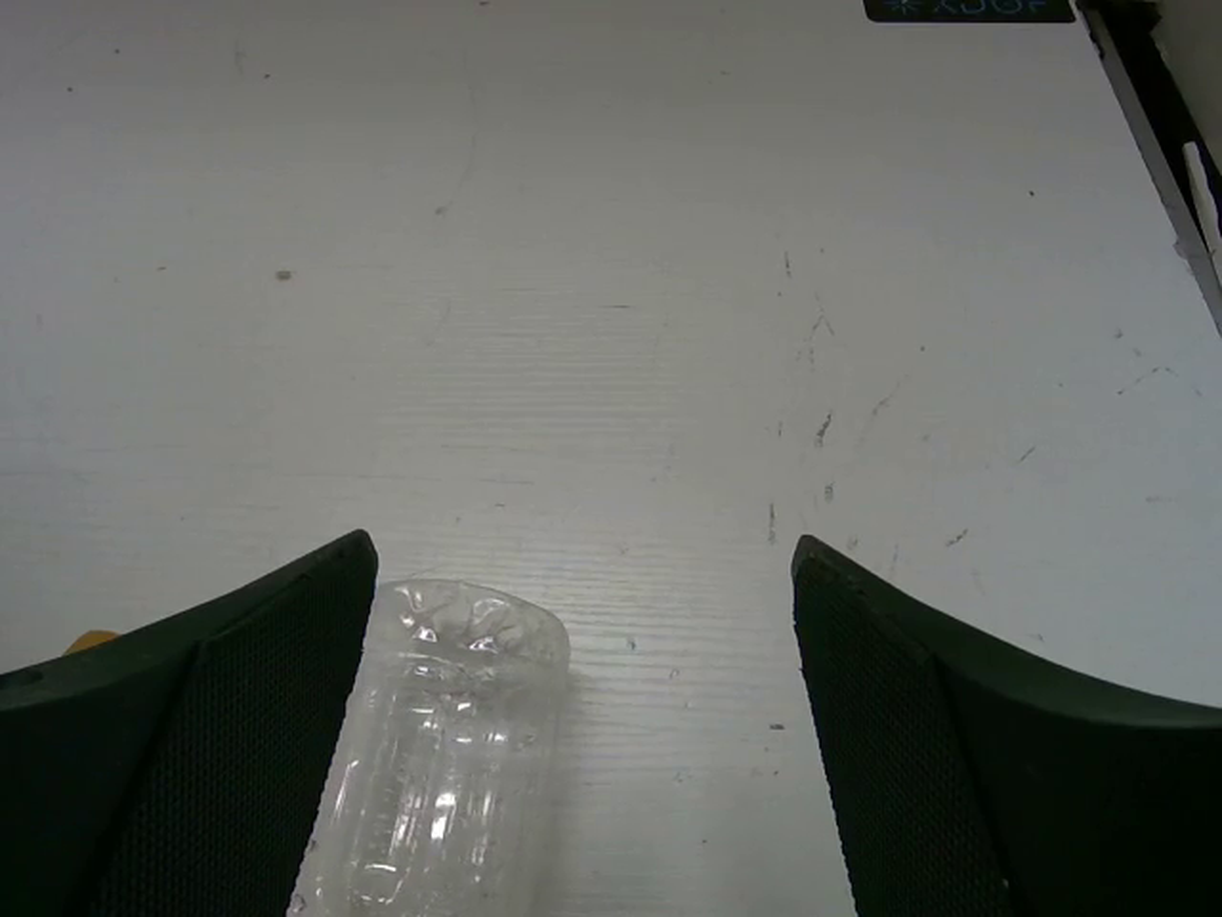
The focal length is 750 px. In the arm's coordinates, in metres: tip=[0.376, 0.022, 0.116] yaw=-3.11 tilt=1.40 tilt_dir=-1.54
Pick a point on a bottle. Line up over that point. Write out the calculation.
Bottle: at (430, 830)
Going straight down, the gripper lands at: (600, 679)
Error right in the image ≈ -0.049 m
Error up in the image ≈ -0.044 m
Image right, in the arm's axes = (cos(yaw), sin(yaw)) = (cos(-3.11), sin(-3.11)) = (-1.000, -0.032)
Image up, in the arm's axes = (-sin(yaw), cos(yaw)) = (0.032, -1.000)
Move = error right × image right + error up × image up = -0.049 × (-1.000, -0.032) + (-0.044) × (0.032, -1.000) = (0.048, 0.046) m
New position = tip + move = (0.376, 0.022) + (0.048, 0.046) = (0.424, 0.068) m
Distance to move = √(0.048² + 0.046²) = 0.066 m
Lined up to begin with (within 0.02 m)? 0.066 ≥ 0.02, so no
